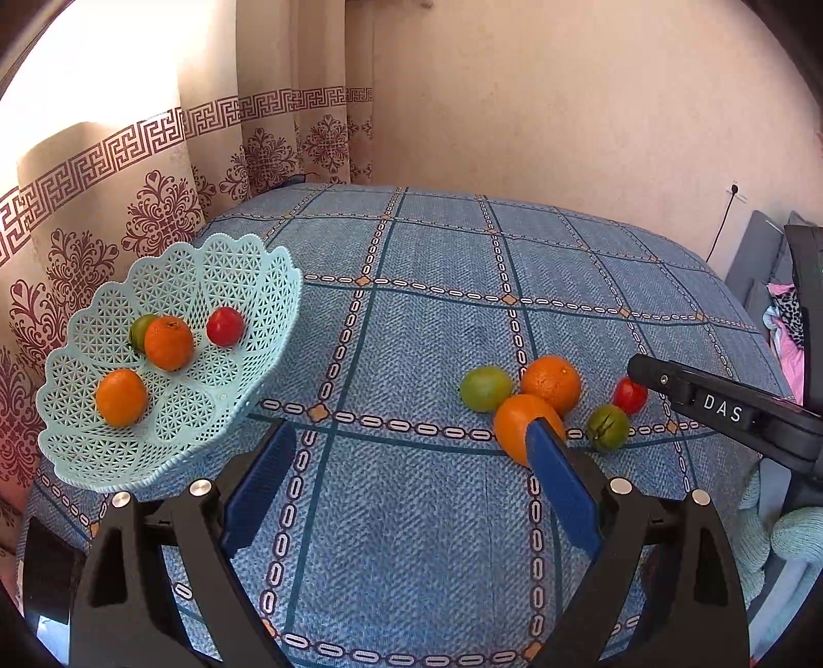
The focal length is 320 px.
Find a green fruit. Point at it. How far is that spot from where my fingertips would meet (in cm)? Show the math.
Where the fingertips would meet: at (407, 419), depth ≈ 13.1 cm
Green fruit: at (487, 386), depth ≈ 17.1 cm
Ahead = object depth - fingertip depth = 17.1 - 13.1 = 4.0 cm
Right of the fingertips ≈ 4.4 cm
Down from the fingertips ≈ -0.8 cm
Total distance = √(ahead² + right² + down²) = √(4.0² + 4.4² + (-0.8)²) = 6.0 cm
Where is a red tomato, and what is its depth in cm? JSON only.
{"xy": [630, 397], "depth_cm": 17.3}
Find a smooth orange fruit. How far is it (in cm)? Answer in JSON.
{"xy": [518, 409], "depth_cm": 15.4}
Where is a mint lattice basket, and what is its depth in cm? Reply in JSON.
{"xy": [195, 402], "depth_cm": 17.0}
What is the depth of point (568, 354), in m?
0.224
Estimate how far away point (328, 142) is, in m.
0.626
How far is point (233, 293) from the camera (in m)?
0.225
